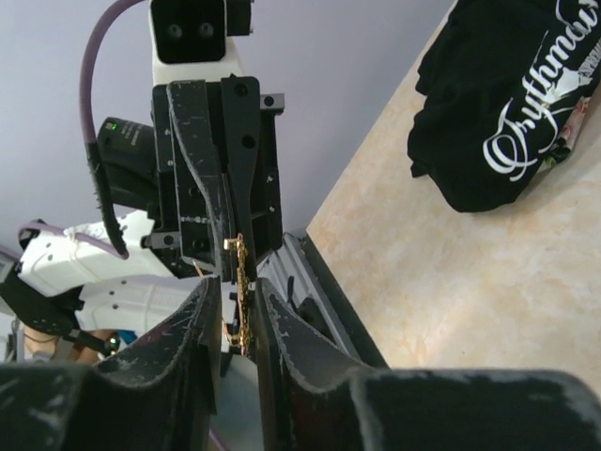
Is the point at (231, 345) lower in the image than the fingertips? yes
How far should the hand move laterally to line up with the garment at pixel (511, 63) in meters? 0.266 right
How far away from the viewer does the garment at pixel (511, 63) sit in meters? 0.397
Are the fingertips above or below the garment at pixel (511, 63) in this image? below
